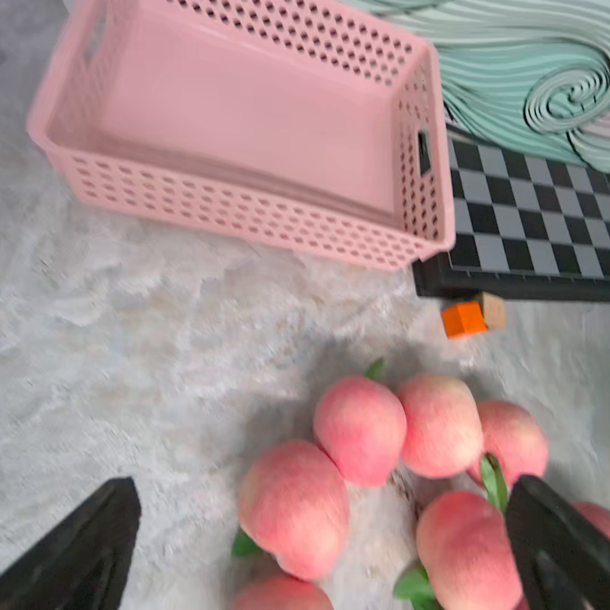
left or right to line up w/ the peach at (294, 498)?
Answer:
left
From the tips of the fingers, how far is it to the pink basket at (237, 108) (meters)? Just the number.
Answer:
0.395
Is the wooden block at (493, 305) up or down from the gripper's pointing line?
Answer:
down
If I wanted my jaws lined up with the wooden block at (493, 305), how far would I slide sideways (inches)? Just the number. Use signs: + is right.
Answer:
+7.6
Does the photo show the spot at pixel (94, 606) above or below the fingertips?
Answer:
below
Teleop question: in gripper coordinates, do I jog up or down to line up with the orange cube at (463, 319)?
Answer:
down
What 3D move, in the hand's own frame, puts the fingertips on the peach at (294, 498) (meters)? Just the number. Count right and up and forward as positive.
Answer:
-0.016, -0.144, +0.098
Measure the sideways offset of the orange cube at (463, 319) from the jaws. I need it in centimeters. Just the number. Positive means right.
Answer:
+15.2
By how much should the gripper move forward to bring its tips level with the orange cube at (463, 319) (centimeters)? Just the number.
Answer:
27.5
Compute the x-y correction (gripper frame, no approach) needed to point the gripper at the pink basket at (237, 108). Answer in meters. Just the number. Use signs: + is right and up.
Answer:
-0.087, +0.057
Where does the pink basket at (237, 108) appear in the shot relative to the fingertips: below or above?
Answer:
above
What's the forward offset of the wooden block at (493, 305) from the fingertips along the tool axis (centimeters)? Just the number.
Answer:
29.5
